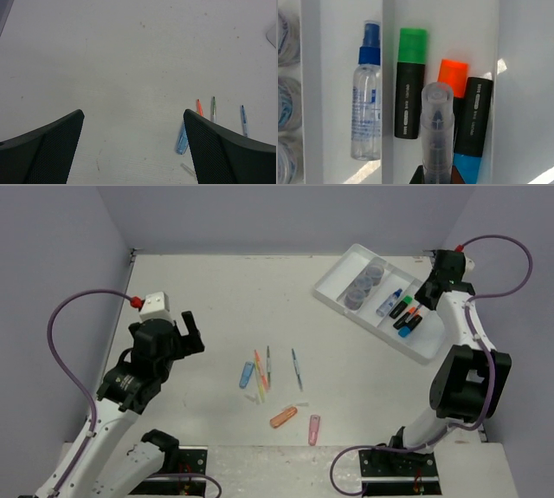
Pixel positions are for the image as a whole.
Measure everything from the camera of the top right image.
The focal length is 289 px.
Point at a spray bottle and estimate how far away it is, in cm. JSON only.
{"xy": [367, 98], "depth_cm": 27.3}
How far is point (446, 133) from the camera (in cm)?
7.7
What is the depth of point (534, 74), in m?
0.273
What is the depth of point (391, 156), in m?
0.295
